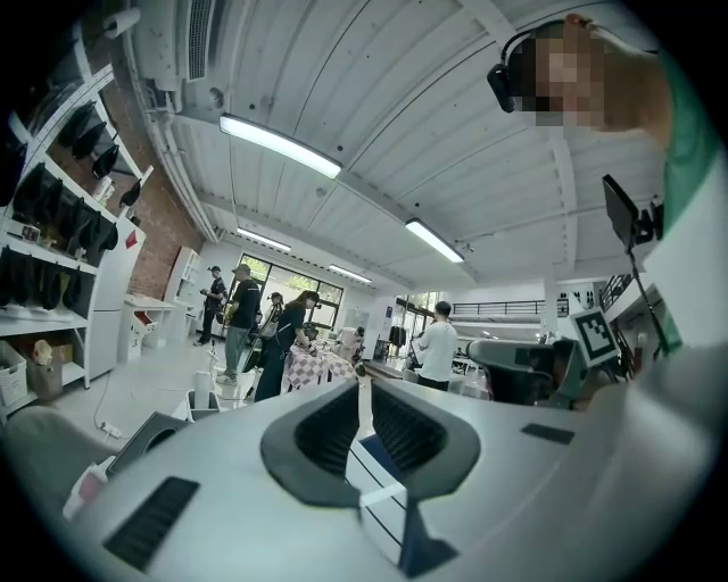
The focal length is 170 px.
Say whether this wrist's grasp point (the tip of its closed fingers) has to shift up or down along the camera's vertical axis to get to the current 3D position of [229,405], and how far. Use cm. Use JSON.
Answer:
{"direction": "down", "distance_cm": 127.0}

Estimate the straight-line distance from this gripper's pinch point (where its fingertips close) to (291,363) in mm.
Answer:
1987

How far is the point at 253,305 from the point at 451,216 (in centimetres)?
305.6

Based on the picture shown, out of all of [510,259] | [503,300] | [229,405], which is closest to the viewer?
[229,405]

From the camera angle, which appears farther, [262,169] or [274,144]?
[262,169]

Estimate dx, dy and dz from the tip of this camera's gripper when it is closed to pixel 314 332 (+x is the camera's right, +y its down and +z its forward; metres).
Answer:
(-1.244, 0.933, 4.127)

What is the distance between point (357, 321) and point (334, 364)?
3.671 metres

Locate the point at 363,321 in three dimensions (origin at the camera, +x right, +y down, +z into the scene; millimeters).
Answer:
(11, 923, 5750)

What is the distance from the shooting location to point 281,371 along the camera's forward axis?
1.813 metres

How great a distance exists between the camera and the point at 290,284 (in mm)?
5107

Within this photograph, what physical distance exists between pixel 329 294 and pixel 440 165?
4.559m

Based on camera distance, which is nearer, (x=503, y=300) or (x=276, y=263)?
(x=503, y=300)

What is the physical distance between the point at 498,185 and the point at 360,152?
1578 millimetres

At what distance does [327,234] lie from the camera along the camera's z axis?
349.6cm

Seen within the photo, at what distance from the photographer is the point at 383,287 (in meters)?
5.506

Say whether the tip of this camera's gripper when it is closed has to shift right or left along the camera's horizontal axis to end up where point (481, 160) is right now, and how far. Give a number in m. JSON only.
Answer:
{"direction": "right", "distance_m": 1.168}

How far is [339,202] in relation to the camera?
2451 mm

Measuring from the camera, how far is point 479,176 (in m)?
1.429

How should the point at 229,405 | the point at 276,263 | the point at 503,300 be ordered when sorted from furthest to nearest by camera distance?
the point at 276,263, the point at 503,300, the point at 229,405

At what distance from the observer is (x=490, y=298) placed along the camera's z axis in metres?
4.151

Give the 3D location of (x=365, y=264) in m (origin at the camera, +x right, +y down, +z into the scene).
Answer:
(0.066, -0.758, 4.347)

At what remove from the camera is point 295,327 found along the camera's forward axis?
1960 mm

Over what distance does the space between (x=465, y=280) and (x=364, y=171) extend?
3.371m

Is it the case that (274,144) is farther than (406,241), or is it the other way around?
(406,241)

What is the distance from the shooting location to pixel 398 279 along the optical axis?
4837 millimetres

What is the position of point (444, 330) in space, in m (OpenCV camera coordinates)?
(0.977, 0.439, 1.941)

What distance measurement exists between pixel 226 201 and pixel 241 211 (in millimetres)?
401
